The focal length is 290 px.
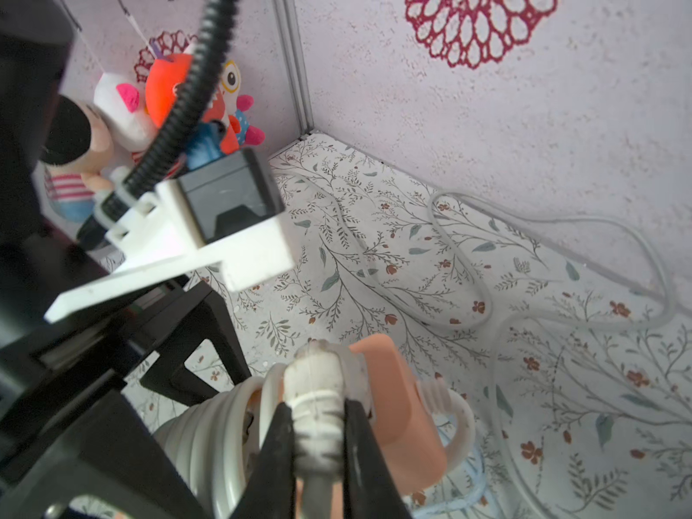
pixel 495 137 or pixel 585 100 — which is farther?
pixel 495 137

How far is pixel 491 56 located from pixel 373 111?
0.228 metres

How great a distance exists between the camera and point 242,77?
1.938 ft

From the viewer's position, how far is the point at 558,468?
27.9 centimetres

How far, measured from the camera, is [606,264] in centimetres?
42.2

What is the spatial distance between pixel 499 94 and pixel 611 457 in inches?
15.21

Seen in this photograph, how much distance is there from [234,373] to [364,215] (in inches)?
14.42

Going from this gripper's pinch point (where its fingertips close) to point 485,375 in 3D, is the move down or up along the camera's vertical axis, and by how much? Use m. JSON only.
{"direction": "down", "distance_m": 0.067}

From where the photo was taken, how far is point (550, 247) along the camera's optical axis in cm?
42.9

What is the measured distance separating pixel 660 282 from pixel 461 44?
1.203 ft

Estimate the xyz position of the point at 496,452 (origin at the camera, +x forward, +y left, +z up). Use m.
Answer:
(0.288, -0.138, -0.168)

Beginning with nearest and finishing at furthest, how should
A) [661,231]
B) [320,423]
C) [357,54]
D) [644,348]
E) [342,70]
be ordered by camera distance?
[320,423] → [644,348] → [661,231] → [357,54] → [342,70]

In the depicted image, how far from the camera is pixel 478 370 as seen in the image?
33.4 centimetres

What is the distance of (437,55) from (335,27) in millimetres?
214

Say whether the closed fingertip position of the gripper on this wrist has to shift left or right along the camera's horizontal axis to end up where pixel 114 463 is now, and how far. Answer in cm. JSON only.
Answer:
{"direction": "left", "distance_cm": 6.6}

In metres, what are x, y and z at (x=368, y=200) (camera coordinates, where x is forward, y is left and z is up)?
(0.525, -0.038, 0.100)

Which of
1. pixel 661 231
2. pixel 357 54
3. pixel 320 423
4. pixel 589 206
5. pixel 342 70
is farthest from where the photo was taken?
pixel 342 70

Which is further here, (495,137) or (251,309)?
(495,137)

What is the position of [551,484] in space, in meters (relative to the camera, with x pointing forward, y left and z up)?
(0.272, -0.175, -0.181)

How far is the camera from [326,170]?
59.4 centimetres

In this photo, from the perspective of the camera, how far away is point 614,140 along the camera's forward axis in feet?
1.148

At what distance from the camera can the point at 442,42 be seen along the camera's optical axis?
0.412m

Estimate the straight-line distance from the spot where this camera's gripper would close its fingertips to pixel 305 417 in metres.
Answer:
0.022

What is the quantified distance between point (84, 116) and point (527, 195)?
0.642 m

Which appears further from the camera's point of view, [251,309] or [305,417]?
[251,309]

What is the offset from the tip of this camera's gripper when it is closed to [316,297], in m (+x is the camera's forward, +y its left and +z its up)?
(0.314, 0.035, -0.001)

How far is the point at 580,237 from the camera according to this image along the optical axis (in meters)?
0.431
